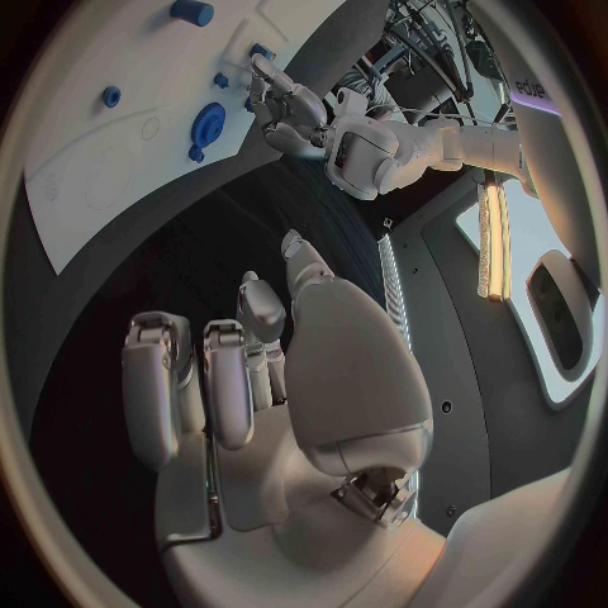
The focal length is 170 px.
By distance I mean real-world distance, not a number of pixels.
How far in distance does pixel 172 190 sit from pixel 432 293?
215.8 centimetres

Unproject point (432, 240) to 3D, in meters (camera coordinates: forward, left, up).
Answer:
(1.881, -1.849, 0.707)

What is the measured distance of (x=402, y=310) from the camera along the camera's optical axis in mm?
1781

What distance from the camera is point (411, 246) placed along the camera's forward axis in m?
2.167

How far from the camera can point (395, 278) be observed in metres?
2.119

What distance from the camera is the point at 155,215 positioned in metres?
0.221

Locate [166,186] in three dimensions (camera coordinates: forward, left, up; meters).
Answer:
(0.209, 0.223, 0.157)

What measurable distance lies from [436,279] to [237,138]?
2.152 m

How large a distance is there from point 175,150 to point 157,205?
0.305ft

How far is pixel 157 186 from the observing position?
17.9 centimetres

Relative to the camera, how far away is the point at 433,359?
1.233 meters

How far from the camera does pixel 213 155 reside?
0.260 metres

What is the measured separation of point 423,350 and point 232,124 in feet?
6.027

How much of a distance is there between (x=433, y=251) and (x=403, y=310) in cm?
81.8

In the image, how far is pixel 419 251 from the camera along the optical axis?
1982 mm

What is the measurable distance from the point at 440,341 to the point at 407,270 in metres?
1.005

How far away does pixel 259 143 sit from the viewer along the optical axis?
1.365 feet

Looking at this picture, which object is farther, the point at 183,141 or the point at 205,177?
the point at 205,177

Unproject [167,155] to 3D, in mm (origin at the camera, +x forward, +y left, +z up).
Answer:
(157, 180, 162)
